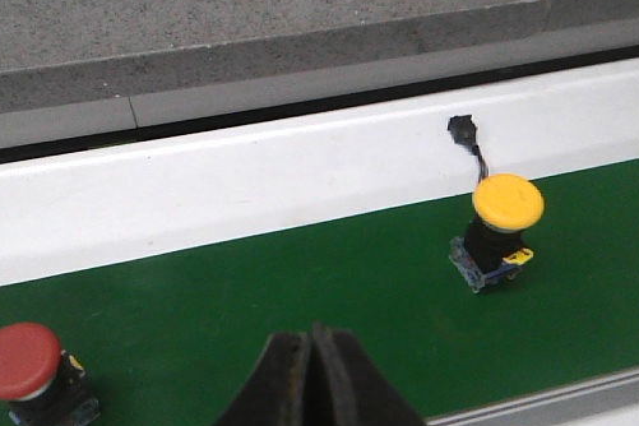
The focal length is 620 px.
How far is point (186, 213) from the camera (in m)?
0.519
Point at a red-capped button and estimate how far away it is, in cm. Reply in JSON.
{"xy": [15, 365], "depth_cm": 27.9}
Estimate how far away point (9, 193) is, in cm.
53.1
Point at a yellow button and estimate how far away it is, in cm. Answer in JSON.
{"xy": [508, 203], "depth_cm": 34.7}
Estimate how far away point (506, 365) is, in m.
0.365
